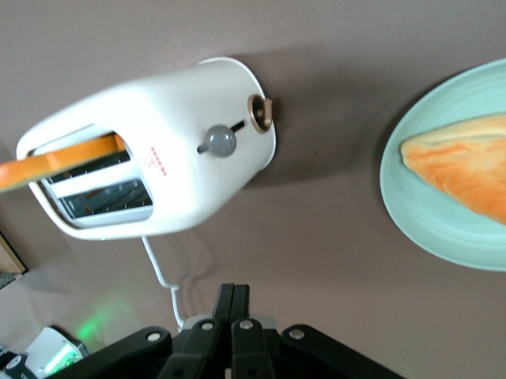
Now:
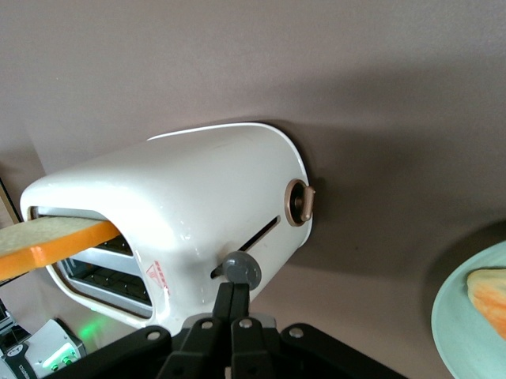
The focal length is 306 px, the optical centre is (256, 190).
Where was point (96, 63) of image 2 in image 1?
[59, 41]
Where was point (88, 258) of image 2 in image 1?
[89, 184]
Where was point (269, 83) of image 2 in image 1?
[220, 23]
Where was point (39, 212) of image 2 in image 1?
[37, 153]
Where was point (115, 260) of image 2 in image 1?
[115, 173]
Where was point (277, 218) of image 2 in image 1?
[244, 121]
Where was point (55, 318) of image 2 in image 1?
[50, 325]
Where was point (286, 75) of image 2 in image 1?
[233, 13]
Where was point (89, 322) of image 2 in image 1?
[89, 320]
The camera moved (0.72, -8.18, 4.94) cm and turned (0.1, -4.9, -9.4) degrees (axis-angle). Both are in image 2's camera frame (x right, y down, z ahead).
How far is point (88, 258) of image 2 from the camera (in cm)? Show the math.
Same point in image 1: (89, 184)
Lens distortion: small
Without the rotation = (89, 184) rotated by (-0.1, 4.9, 9.4) degrees = (124, 161)
Parallax in y = 161 - 258 = -97 px
Pixels from centre = 161 - 190 = -29 px
Depth = (focal length * move down - pixels from centre * move ahead) / parallax = (306 * (-8.18) - (-29) * 4.94) / (-97) = (-2503.08 - (-143.26)) / (-97) = -2359.82 / (-97) = 24.3 cm
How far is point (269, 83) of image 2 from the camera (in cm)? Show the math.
Same point in image 1: (220, 23)
Lens distortion: small
Without the rotation = (220, 23) rotated by (-0.1, 4.9, 9.4) degrees = (274, 23)
Parallax in y = 23 - 83 = -60 px
Pixels from centre = 23 - 190 = -167 px
Depth = (focal length * move down - pixels from centre * move ahead) / parallax = (306 * (-8.18) - (-167) * 4.94) / (-60) = (-2503.08 - (-824.98)) / (-60) = -1678.1 / (-60) = 28.0 cm
